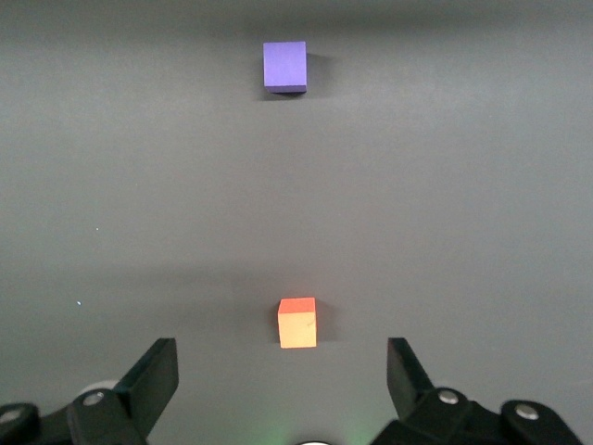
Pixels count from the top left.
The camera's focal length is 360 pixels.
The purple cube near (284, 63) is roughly 0.06 metres across.
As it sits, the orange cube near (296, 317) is 0.06 metres tall.
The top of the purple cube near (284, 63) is 0.06 metres above the table.
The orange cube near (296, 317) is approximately 0.06 metres in width.
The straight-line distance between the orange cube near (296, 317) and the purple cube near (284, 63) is 0.39 metres.
